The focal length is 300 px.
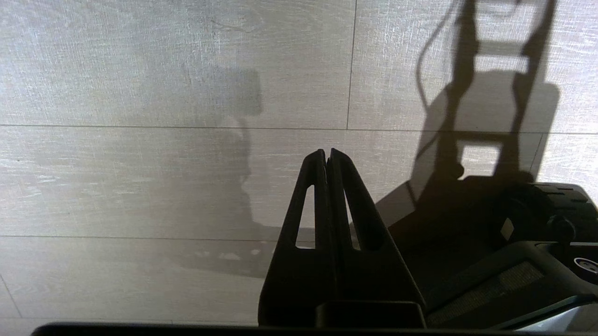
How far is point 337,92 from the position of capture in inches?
16.09

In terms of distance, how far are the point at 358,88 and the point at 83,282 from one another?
1.970ft

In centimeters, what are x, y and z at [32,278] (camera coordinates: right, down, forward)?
(-50.1, 20.2, 56.1)

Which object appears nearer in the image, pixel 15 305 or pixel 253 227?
pixel 253 227

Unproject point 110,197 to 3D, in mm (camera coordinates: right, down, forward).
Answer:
(-304, 44, 483)

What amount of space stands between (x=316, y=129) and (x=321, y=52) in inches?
4.02

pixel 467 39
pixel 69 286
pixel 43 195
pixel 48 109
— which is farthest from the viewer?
pixel 69 286

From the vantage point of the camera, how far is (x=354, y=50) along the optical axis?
387 mm

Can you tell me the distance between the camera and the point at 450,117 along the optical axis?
420 mm

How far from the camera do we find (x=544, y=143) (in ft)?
1.422

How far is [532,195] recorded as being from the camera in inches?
15.71

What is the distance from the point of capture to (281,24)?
0.376 m

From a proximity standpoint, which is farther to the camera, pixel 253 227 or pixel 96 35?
pixel 253 227

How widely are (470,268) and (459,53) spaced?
10.36 inches

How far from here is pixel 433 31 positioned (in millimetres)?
376

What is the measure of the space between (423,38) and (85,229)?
59.9 centimetres

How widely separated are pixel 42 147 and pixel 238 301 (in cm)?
41.0

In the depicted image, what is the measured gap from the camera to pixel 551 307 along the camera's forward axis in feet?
0.794

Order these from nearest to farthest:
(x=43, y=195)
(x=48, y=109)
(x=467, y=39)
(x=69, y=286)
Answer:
(x=467, y=39) < (x=48, y=109) < (x=43, y=195) < (x=69, y=286)

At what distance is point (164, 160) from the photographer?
453mm

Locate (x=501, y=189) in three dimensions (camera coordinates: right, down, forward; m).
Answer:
(0.310, 0.030, 0.464)

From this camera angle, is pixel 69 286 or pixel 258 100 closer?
pixel 258 100

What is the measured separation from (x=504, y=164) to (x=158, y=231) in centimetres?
55.6
